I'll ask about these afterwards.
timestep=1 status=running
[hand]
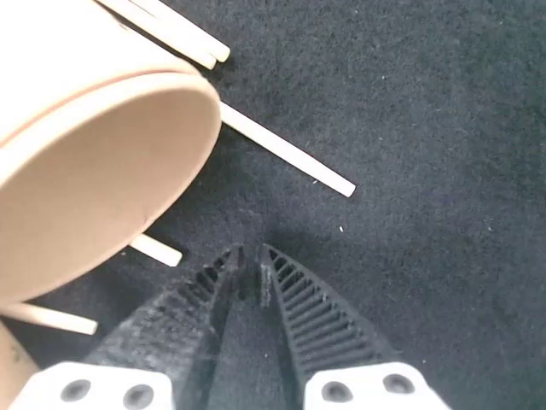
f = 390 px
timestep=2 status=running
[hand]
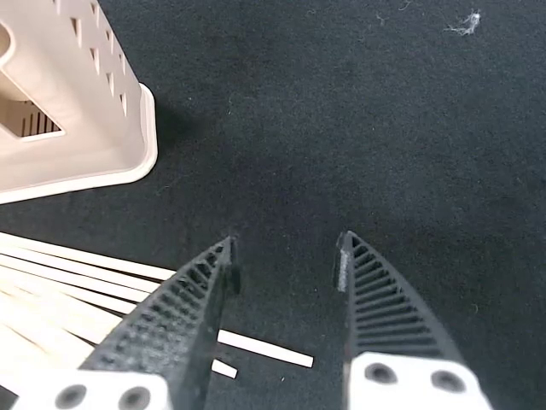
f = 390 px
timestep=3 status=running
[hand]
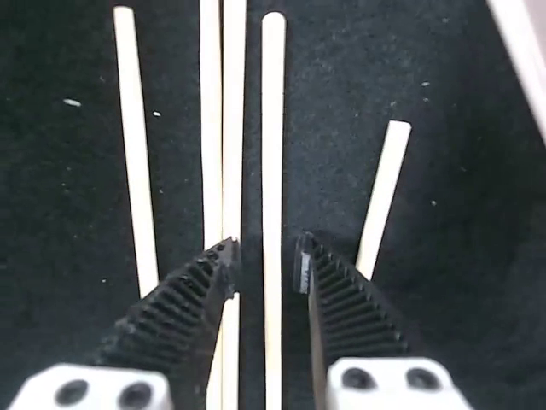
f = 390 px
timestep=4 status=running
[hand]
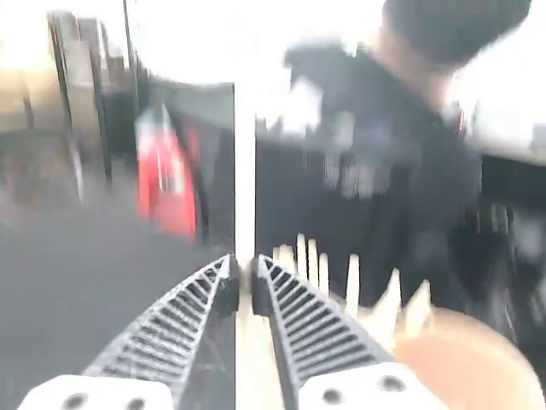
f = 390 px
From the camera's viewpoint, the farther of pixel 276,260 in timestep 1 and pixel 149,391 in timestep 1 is pixel 276,260 in timestep 1.
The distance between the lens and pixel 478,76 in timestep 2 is 24.0 cm.
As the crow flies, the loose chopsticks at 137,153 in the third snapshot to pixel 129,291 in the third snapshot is 4.8 cm.
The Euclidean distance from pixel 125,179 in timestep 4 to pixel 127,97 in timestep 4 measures 46.1 cm.
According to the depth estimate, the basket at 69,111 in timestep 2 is 16.7 cm from the camera.
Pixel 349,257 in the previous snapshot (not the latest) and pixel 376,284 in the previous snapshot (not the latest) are 1.4 cm apart.
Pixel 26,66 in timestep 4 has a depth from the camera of 190.5 cm.
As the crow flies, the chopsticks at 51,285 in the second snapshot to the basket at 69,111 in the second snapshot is 9.9 cm.
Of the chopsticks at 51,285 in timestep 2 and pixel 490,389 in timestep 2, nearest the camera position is pixel 490,389 in timestep 2.
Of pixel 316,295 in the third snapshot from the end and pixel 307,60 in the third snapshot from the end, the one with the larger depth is pixel 307,60 in the third snapshot from the end.
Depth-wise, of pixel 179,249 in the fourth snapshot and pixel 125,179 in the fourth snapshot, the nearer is pixel 179,249 in the fourth snapshot.
